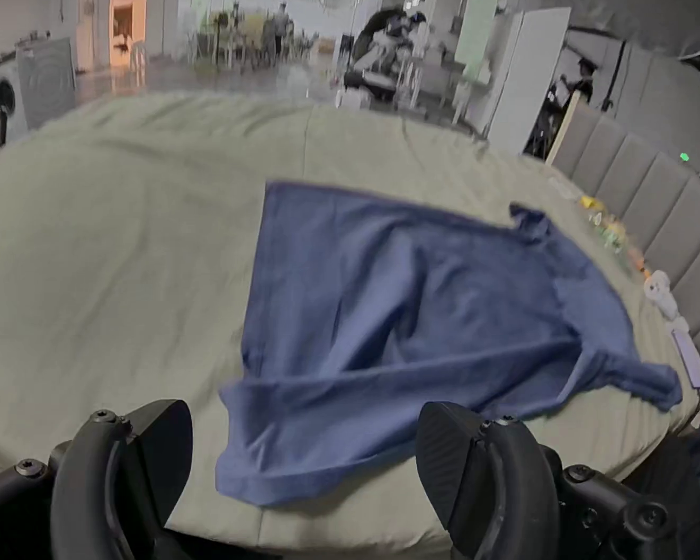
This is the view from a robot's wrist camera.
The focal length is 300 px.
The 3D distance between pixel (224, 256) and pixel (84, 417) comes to 210 mm.
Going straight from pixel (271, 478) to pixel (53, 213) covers 446 mm.
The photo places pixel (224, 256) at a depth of 300 mm.
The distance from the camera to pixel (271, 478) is 163 mm.
